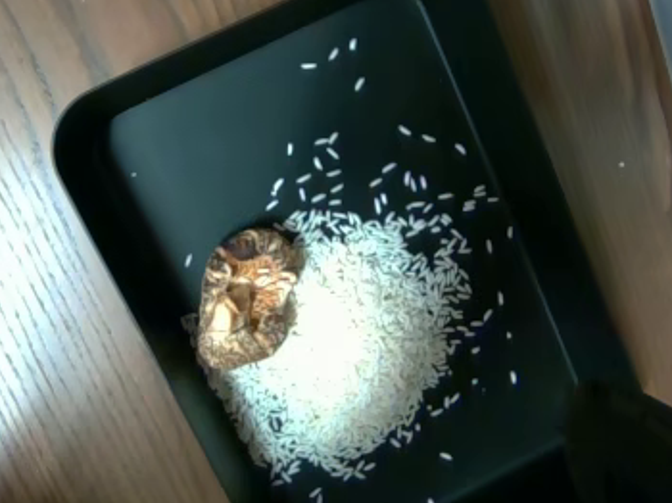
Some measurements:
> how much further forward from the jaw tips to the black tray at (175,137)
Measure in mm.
~195 millimeters
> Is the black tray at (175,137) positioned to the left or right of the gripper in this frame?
left
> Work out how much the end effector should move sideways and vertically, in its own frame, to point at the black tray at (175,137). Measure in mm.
43 millimeters to the left, then 32 millimeters down
